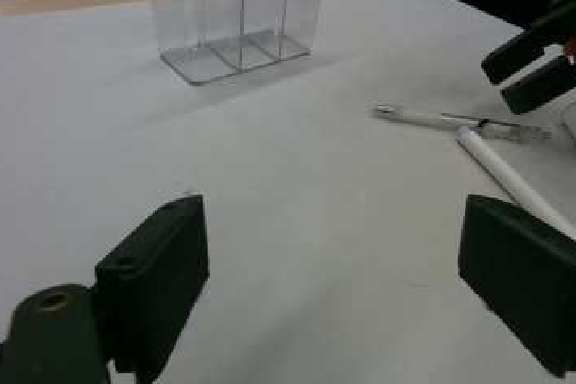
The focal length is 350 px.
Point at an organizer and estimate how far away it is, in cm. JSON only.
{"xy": [225, 34], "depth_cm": 25.4}
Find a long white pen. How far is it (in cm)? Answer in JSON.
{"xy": [526, 196], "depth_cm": 22.2}
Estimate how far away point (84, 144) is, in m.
0.209
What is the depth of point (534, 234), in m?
0.076
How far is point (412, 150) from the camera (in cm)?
25.3
